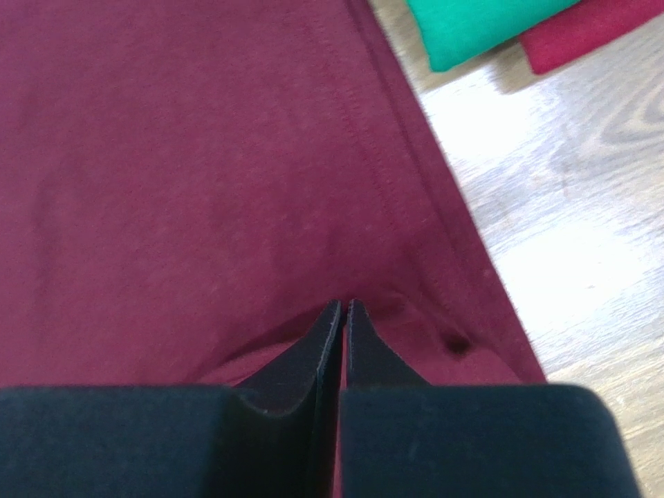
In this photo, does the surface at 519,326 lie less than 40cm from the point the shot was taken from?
yep
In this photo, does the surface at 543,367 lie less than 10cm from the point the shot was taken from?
nope
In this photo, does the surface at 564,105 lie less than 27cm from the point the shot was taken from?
yep
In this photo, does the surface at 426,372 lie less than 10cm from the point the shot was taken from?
nope
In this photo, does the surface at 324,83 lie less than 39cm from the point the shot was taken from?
yep
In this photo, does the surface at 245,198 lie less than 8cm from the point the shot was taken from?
nope
